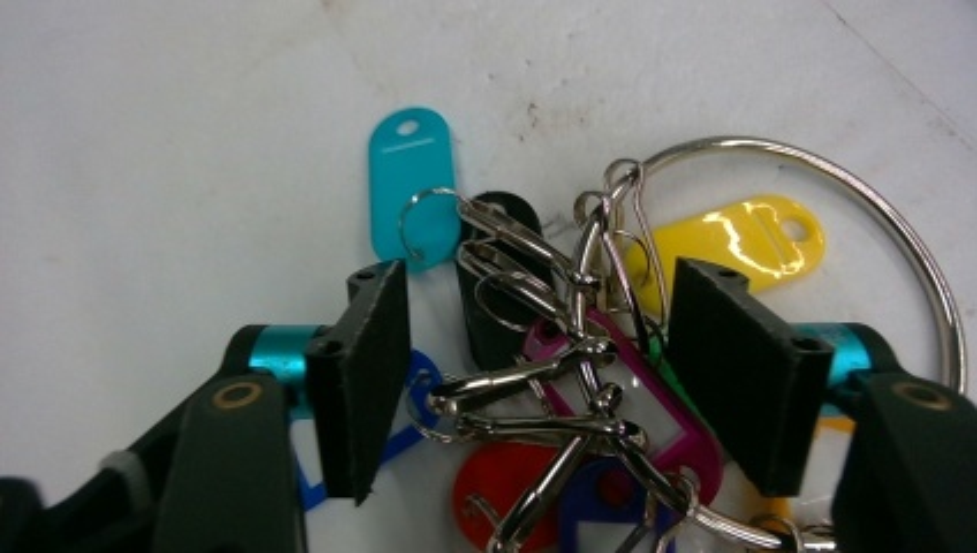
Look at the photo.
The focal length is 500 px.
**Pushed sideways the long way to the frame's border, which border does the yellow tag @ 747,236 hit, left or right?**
left

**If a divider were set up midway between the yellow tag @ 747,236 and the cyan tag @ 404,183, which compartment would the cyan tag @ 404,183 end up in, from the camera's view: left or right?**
left

